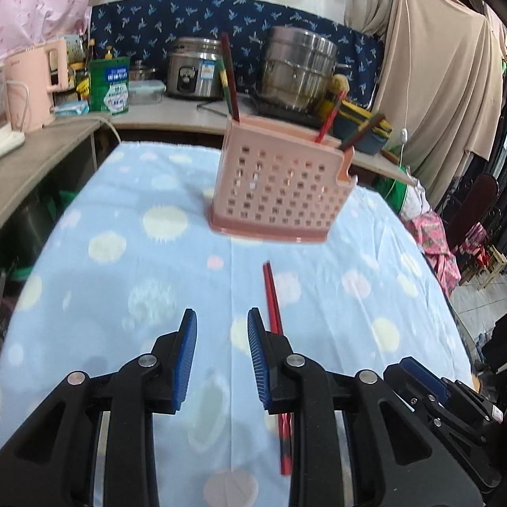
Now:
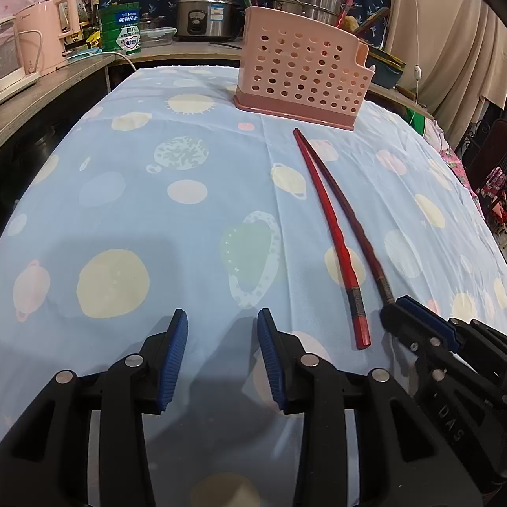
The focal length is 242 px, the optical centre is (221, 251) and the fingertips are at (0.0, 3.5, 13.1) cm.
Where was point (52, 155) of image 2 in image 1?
[35, 274]
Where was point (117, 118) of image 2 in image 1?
[93, 241]
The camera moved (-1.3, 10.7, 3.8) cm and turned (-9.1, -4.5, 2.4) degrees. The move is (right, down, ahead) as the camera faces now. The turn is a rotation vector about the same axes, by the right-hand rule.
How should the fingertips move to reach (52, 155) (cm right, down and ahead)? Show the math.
Match in image 1: (35, 274)
Lens distortion: too large to triangulate
Depth ≈ 20.5 cm
Right of the camera ≈ -18.8 cm
Down from the camera ≈ -10.7 cm
Offset = (right, down, depth) − fingertips = (-18.8, -10.7, 20.5) − (0.0, 3.5, 13.1) = (-18.8, -14.2, 7.4) cm
Would closing now pinch that exact spot? no
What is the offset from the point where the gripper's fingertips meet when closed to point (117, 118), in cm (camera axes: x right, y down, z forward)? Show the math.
Match in image 1: (93, 241)
Lens distortion: too large to triangulate
Depth ≈ 24.0 cm
Right of the camera ≈ -12.6 cm
Down from the camera ≈ -16.0 cm
Offset = (right, down, depth) − fingertips = (-12.6, -16.0, 24.0) − (0.0, 3.5, 13.1) = (-12.6, -19.5, 10.9) cm
Would closing now pinch that exact spot? no
